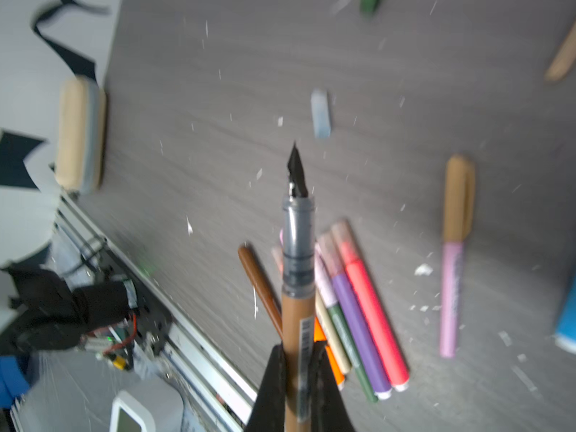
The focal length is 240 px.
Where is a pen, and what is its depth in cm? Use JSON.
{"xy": [460, 176], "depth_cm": 17.4}
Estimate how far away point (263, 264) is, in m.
0.27
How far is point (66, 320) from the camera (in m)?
0.29
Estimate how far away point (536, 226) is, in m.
0.16
